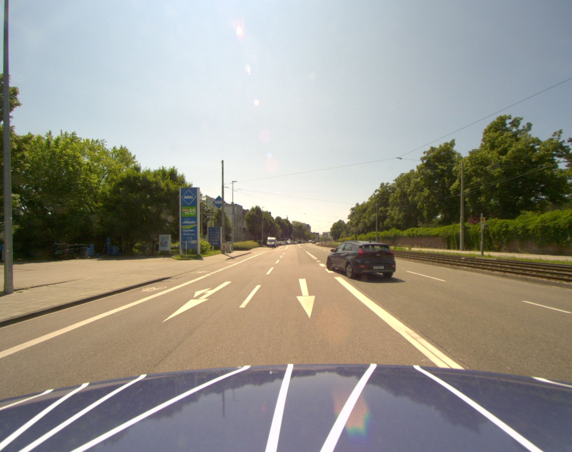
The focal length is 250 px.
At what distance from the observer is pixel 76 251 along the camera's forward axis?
24.6 metres

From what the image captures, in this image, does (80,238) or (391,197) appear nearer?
(80,238)

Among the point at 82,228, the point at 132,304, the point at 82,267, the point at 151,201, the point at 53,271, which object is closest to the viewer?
the point at 132,304

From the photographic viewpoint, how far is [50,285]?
9.82 meters

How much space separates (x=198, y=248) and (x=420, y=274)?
1982cm

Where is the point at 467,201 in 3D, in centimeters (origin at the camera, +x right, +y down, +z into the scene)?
(2504, -334, 3352)

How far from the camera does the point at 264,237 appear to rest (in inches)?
3090

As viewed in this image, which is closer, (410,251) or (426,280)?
(426,280)

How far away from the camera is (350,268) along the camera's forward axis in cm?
949

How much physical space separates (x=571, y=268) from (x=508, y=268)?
2.79m

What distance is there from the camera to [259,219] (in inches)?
2436

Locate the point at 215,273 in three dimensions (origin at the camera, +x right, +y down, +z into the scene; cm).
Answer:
(-390, 271, 1365)

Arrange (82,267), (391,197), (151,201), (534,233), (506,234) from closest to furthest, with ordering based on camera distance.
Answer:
(82,267) → (534,233) → (506,234) → (151,201) → (391,197)

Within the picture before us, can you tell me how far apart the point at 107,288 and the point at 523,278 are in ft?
55.9

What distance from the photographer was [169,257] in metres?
25.0

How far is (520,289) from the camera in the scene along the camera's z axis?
7.90 meters

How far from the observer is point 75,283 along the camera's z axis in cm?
1019

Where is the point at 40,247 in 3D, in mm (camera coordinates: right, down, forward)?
(-27133, 2500, 27646)

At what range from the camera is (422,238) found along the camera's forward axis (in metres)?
38.3

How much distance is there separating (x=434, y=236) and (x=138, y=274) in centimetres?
3636

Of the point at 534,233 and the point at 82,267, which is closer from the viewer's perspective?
the point at 82,267

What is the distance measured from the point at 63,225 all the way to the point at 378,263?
36057mm

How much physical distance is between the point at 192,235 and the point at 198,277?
12.9m
